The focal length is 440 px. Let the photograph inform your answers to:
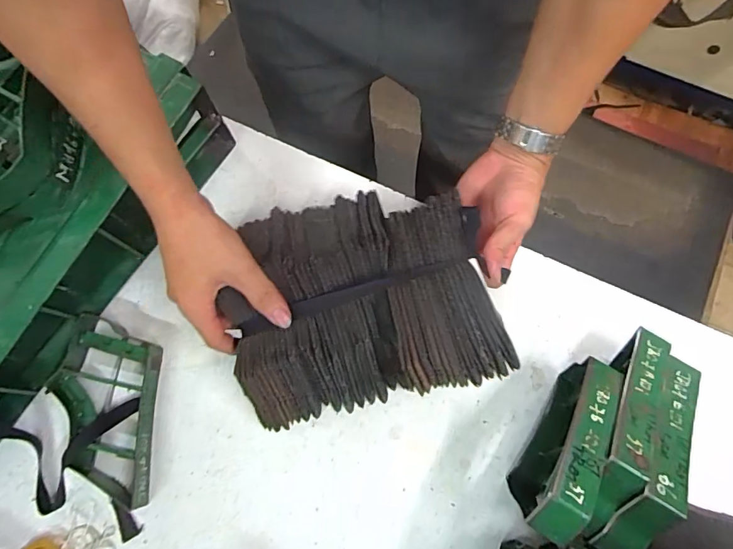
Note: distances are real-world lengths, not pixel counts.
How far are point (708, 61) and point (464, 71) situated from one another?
1280 millimetres

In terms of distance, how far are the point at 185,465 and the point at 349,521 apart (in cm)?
17.2

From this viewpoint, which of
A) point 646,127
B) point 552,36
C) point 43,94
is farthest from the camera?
point 646,127

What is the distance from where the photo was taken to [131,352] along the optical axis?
0.453 m

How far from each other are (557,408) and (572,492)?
0.409 feet

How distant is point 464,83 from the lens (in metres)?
0.485

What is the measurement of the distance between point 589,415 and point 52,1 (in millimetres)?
496

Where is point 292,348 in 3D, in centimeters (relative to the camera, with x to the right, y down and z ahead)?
(-6.5, 6.5, 38.5)

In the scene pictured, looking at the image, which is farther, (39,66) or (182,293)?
(182,293)

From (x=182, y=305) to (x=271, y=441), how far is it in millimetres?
167

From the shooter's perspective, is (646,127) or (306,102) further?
(646,127)

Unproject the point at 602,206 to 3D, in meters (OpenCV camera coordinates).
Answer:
(0.651, -0.186, 1.209)

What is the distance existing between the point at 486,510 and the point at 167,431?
1.076 ft

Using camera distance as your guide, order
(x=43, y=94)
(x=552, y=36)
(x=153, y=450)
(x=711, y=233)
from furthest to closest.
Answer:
(x=711, y=233) > (x=153, y=450) > (x=43, y=94) > (x=552, y=36)

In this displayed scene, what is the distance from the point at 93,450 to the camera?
426mm

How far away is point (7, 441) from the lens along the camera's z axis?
44.3 cm

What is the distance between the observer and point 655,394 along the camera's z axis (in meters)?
0.385

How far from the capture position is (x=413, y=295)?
14.97 inches

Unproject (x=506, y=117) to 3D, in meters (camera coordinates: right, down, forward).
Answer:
(0.132, -0.149, 0.414)

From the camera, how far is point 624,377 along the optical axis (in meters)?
0.394

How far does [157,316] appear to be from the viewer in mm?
491

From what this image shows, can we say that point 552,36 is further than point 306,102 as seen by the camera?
No

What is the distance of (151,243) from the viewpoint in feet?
1.840
